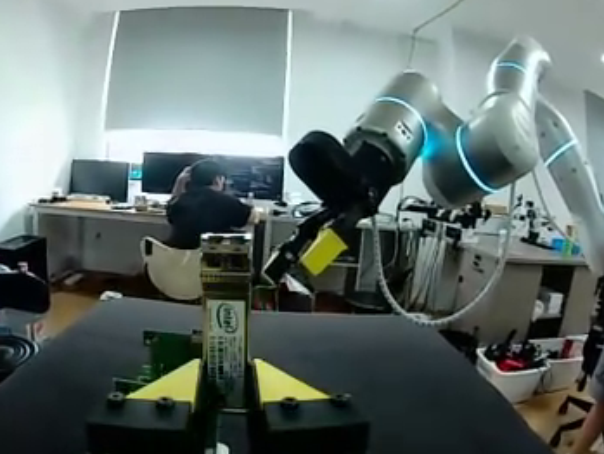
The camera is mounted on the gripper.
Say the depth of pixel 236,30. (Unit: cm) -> 284.1 cm.
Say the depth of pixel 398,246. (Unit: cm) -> 266.9 cm.
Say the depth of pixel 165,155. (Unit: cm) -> 276.2 cm.
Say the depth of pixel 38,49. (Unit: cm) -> 206.9 cm.
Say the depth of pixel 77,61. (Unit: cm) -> 264.9 cm.
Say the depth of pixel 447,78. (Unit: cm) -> 297.9 cm.
